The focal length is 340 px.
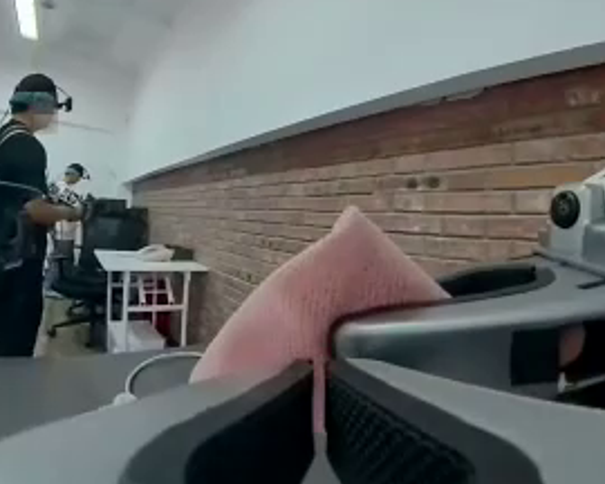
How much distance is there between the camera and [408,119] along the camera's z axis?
96.7 cm

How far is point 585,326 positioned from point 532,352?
1.9 centimetres

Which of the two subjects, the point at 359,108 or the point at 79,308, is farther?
the point at 79,308

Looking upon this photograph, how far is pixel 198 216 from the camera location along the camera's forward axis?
7.639 ft

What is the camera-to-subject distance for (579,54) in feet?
1.63

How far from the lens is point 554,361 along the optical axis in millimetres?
85

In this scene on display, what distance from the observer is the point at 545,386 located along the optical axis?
0.09 metres

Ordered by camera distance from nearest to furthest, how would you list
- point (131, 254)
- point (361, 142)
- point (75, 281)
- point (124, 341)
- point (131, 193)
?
point (361, 142), point (124, 341), point (131, 254), point (75, 281), point (131, 193)

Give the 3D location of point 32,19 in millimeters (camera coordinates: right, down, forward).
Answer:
(-2953, -2281, 2608)

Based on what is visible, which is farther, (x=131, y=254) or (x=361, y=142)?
(x=131, y=254)

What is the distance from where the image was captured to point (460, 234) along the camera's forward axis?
0.85m

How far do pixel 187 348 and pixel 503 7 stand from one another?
1089 mm

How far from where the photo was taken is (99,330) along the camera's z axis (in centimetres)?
262.6

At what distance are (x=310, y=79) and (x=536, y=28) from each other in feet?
2.58

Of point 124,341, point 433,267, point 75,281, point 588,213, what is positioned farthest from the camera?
point 75,281

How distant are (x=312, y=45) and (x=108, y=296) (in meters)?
2.33

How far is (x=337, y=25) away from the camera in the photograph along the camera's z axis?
3.398 feet

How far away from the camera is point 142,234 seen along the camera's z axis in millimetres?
3367

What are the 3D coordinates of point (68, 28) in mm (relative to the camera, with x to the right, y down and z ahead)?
(-2944, -2541, 3209)

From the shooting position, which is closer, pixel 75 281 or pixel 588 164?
pixel 588 164

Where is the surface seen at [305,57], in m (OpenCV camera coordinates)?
(0.009, -0.707, 1.177)

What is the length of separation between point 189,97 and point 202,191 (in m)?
0.71

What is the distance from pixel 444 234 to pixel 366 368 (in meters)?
0.86
